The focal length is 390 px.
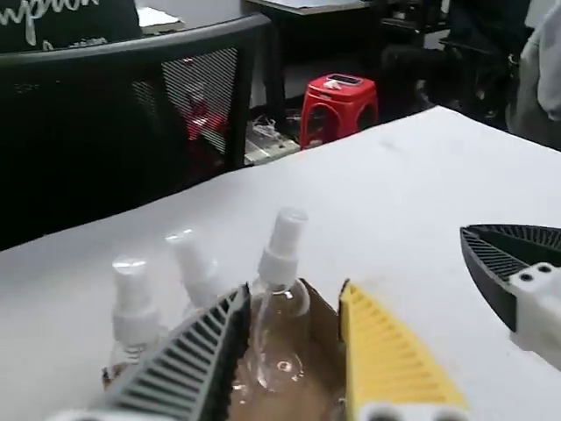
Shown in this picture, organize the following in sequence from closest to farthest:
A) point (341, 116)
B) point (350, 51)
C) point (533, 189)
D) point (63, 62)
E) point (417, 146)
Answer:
1. point (63, 62)
2. point (533, 189)
3. point (417, 146)
4. point (341, 116)
5. point (350, 51)

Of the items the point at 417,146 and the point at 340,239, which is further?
the point at 417,146

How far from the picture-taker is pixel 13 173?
0.486m

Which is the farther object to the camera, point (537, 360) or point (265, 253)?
point (537, 360)

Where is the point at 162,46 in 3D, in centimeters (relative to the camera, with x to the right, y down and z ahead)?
(-13.4, -18.6, 44.8)

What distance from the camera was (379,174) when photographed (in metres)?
0.525

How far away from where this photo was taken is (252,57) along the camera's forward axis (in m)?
0.559

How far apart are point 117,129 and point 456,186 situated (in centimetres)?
43.8

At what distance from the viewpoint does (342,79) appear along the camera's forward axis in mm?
1750

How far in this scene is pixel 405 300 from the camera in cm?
35.5

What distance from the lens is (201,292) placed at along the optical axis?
22.8 cm

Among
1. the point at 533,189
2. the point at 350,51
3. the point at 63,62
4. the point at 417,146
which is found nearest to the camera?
the point at 63,62

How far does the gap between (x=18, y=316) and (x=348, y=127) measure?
5.095 feet

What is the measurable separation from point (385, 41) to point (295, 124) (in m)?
0.610

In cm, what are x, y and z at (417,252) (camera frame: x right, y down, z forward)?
(13.9, 4.2, 40.4)

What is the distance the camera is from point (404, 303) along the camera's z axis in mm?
353

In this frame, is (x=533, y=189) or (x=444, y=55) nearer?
(x=533, y=189)

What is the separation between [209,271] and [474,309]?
24.6cm

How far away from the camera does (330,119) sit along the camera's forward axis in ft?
5.848

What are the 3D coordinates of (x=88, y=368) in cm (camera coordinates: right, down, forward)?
(-15.0, 12.3, 30.9)

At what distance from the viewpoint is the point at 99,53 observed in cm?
40.7

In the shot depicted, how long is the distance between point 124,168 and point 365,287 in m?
0.374

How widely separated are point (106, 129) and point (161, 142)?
0.256 ft
